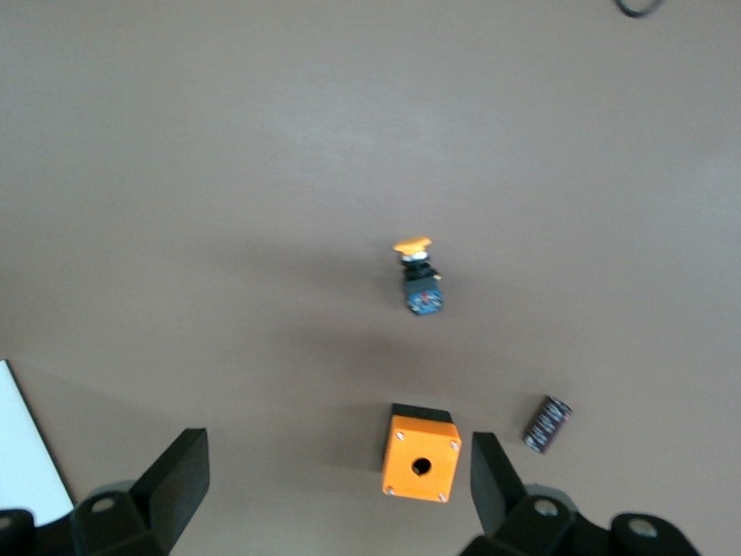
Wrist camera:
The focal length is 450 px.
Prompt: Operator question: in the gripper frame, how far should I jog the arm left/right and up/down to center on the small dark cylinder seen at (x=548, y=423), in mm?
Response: Aligning the claw with the small dark cylinder seen at (x=548, y=423) in the gripper's own frame takes 214 millimetres to the right and 144 millimetres down.

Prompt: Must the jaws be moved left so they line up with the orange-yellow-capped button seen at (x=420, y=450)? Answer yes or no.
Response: No.

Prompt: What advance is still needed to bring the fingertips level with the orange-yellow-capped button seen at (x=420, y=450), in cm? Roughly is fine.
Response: The orange-yellow-capped button seen at (x=420, y=450) is 29 centimetres ahead.

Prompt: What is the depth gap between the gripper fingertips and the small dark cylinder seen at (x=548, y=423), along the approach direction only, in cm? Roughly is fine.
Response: Estimated 33 centimetres.

